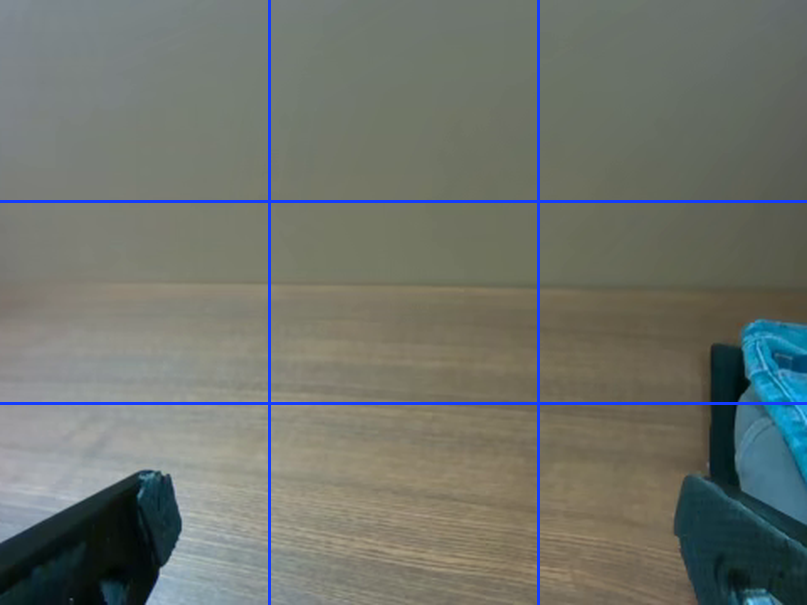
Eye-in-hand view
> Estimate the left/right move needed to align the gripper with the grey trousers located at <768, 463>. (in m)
Right 0.187 metres
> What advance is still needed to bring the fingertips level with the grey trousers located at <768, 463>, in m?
0.163 metres
